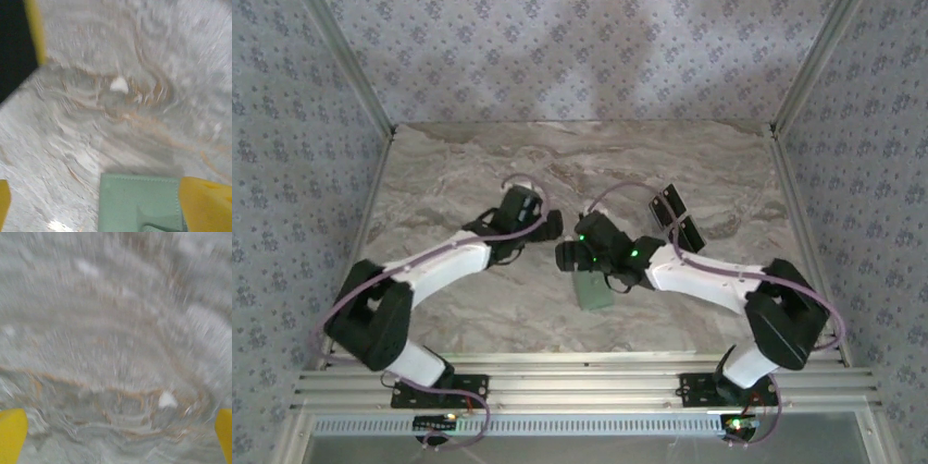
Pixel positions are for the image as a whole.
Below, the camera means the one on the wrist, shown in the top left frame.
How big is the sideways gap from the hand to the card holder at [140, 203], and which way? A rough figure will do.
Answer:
5 cm right
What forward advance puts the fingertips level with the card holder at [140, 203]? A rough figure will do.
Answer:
6 cm
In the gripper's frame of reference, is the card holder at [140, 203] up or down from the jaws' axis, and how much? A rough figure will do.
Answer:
8 cm down
